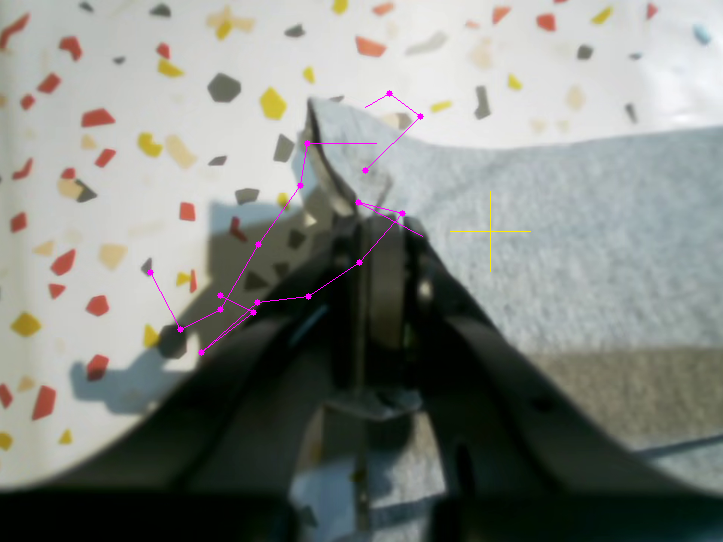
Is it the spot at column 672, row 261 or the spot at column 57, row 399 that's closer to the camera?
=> The spot at column 672, row 261
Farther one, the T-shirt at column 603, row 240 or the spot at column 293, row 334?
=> The T-shirt at column 603, row 240
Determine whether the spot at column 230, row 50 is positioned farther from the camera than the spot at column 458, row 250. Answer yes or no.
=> Yes
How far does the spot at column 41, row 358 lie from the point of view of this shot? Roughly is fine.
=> 18 cm
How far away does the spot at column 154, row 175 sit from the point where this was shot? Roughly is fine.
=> 18 cm
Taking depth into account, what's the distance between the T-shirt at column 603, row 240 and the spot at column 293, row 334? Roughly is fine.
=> 12 cm
